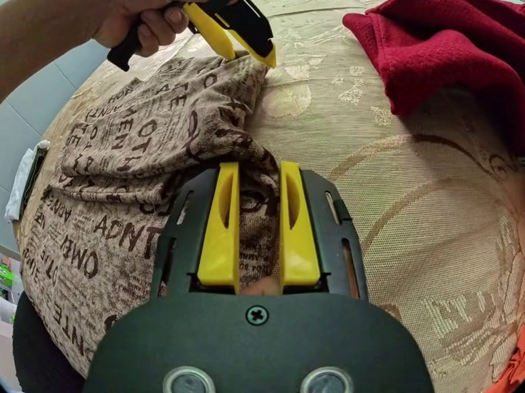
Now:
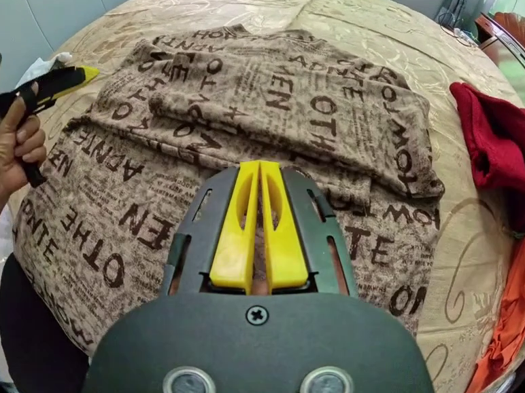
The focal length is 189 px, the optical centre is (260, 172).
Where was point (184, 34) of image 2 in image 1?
[104, 103]
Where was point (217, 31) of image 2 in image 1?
[121, 91]
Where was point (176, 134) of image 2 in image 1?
[80, 183]
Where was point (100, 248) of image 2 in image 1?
[52, 264]
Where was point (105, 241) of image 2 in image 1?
[53, 259]
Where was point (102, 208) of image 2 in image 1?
[54, 241]
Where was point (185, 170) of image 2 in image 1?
[81, 205]
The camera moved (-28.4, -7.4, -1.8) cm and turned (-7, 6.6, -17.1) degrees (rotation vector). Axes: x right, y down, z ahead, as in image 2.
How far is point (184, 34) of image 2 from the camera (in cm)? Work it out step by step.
Match in image 1: (104, 103)
Lens distortion: too large to triangulate
Depth by eye: about 41.2 cm
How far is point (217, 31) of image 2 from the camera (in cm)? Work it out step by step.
Match in image 1: (121, 91)
Lens distortion: too large to triangulate
Depth by eye: about 41.1 cm
